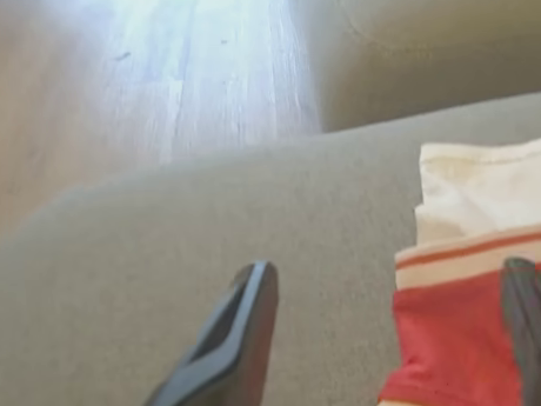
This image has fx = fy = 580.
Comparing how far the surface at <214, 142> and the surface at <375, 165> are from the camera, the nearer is the surface at <375, 165>.
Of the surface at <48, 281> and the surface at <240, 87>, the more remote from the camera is the surface at <240, 87>.
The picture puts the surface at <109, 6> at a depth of 161.5 centimeters.
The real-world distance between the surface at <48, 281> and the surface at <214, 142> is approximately 73.1 centimeters.
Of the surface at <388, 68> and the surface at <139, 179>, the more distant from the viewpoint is the surface at <388, 68>.
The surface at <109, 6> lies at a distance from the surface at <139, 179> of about 135.8 centimeters.
